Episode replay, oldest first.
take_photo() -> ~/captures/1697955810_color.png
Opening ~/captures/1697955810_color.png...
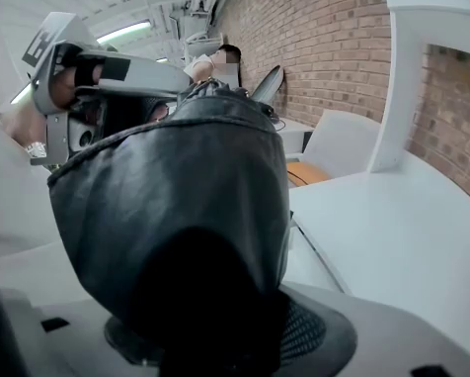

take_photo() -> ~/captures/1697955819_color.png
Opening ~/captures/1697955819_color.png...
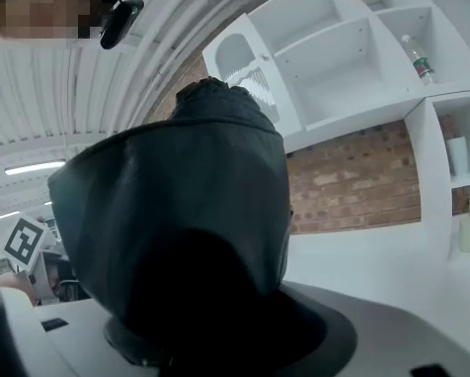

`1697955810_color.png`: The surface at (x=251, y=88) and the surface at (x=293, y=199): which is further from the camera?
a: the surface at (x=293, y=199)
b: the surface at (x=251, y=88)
b
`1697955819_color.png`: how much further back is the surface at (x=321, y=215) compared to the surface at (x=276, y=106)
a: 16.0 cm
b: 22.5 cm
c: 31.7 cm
b
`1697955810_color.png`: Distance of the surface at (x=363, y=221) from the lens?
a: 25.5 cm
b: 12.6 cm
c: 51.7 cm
a
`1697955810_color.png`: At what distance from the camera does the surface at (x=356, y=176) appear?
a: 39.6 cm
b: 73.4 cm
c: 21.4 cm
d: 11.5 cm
a
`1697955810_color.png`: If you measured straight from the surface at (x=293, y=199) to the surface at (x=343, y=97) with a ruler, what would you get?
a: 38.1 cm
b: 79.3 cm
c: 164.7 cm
b
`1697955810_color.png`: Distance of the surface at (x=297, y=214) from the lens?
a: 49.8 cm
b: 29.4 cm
b
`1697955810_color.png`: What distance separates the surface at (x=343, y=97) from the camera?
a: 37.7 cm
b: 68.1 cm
b
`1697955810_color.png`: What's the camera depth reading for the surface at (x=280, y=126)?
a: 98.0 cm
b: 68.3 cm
a
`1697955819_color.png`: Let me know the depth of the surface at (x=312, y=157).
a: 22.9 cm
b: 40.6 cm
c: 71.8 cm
c
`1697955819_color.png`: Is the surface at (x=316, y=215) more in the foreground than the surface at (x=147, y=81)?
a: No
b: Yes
b
